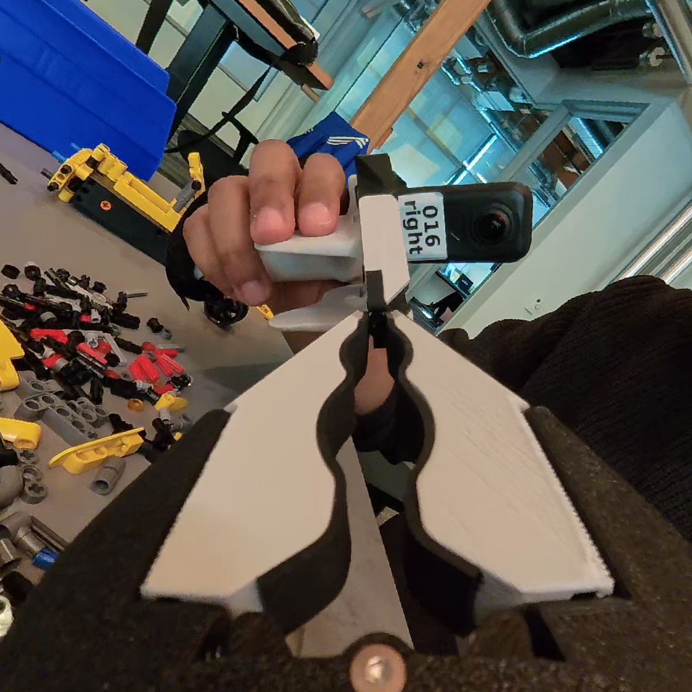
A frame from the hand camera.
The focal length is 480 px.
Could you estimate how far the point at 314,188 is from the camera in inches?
8.6 inches.

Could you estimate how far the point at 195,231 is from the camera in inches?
9.9 inches.

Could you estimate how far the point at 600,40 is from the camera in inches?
140.5 inches.

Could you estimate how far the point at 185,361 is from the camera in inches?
12.9 inches.

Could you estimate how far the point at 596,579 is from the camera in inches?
2.4 inches.

